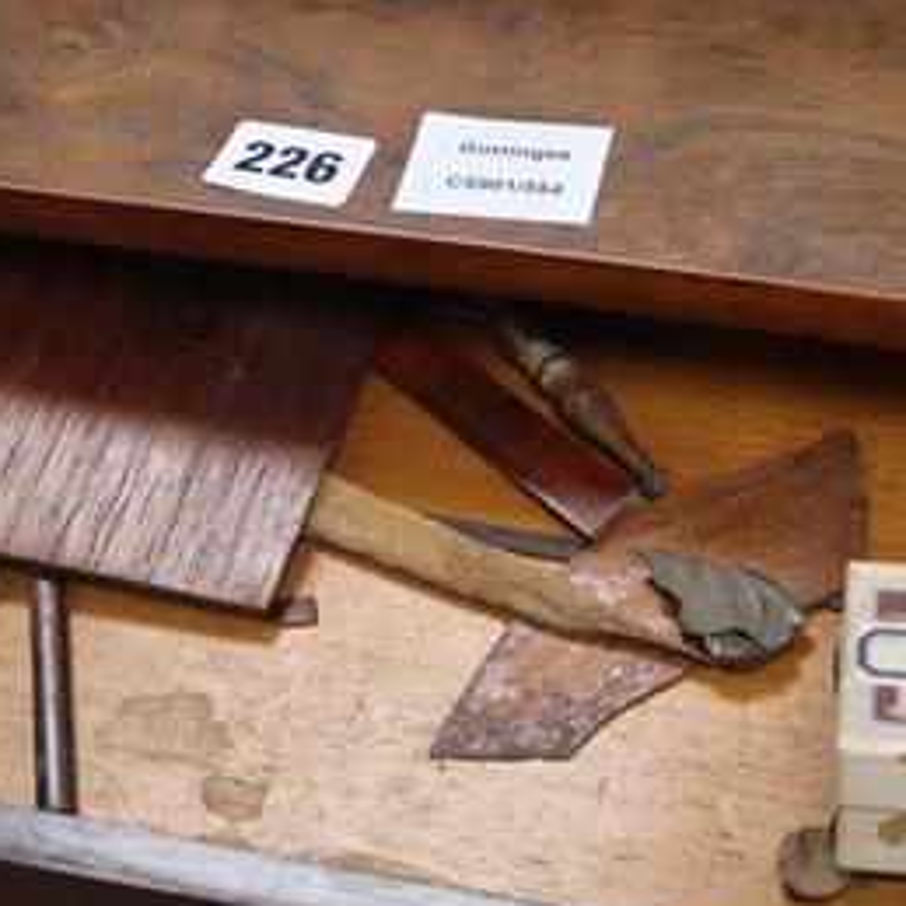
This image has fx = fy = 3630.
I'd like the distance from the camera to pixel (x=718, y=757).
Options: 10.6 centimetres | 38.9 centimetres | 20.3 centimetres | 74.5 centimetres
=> 74.5 centimetres
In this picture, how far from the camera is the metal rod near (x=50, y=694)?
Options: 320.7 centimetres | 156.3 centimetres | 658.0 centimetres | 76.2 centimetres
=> 76.2 centimetres
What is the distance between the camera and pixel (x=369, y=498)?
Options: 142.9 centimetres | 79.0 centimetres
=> 79.0 centimetres
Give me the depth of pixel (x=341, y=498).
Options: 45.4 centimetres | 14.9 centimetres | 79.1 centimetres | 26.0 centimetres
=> 79.1 centimetres
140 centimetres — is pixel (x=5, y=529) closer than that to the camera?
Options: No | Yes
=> Yes
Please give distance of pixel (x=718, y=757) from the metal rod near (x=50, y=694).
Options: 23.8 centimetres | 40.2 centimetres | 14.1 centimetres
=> 14.1 centimetres
